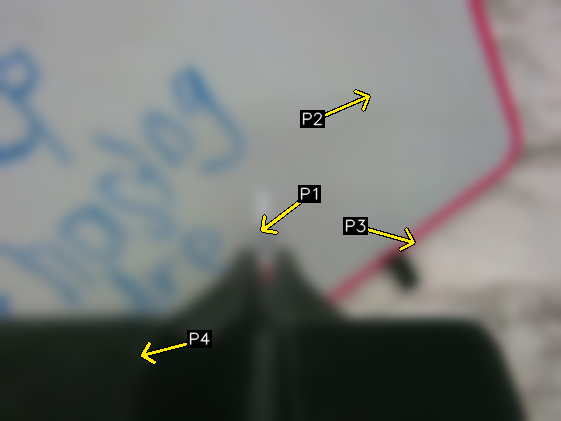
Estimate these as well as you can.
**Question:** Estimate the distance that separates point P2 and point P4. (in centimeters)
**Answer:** Best guess: 21 cm.

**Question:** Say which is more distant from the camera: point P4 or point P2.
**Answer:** Point P2 lies farther out.

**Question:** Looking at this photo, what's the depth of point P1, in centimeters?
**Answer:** Point P1 sits about 15 cm away.

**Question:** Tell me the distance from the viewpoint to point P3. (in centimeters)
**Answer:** Close to 27 cm.

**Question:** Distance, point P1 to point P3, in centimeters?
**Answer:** It comes to 17 cm.

